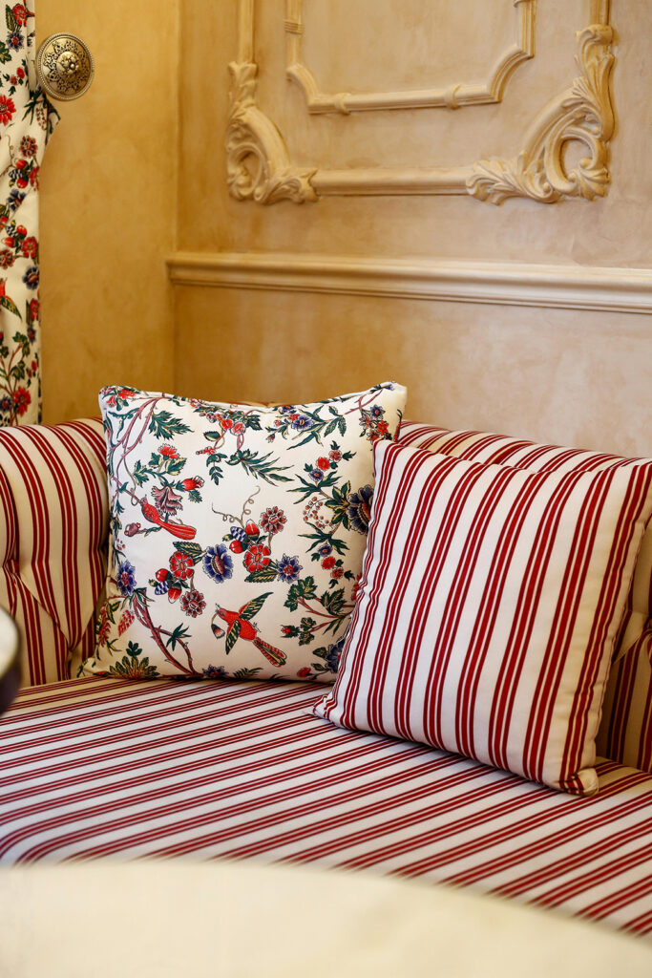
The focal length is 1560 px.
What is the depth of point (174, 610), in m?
2.308
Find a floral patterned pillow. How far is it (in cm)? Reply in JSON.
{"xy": [235, 533], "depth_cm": 228.1}
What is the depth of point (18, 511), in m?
2.349
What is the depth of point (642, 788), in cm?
206.2
